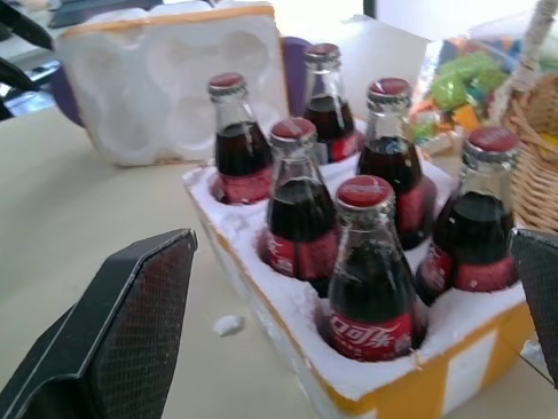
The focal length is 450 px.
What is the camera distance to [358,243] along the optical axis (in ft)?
0.71

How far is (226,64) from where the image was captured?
513 millimetres

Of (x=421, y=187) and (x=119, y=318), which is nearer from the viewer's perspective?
(x=119, y=318)

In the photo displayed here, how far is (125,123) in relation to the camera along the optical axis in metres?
0.55

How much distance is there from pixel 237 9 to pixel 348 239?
1.161ft

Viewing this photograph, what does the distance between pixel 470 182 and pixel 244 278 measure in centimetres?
16.6

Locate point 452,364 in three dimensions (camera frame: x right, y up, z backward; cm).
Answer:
(9.6, -8.7, -24.7)

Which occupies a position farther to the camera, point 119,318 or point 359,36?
point 359,36

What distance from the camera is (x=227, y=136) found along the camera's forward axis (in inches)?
13.61

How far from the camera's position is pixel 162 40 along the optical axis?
49.0 centimetres

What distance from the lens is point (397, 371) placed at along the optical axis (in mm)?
227

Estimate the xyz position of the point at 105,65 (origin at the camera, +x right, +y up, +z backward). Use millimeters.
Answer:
(-190, 158, -501)

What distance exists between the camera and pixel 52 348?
0.197 feet

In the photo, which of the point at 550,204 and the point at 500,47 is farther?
the point at 500,47

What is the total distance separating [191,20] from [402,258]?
0.37 metres

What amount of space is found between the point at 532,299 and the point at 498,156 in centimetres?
15.3

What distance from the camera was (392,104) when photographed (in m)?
0.29

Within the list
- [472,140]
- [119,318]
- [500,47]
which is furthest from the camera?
[500,47]

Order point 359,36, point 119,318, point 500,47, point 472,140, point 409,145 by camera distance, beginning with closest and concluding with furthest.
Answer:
point 119,318 → point 472,140 → point 409,145 → point 500,47 → point 359,36

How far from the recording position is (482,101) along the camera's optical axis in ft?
1.67

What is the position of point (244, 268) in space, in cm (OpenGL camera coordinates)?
(-2.3, -4.0, -30.3)

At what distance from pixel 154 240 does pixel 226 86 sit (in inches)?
10.17

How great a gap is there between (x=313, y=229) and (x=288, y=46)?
35.1 centimetres
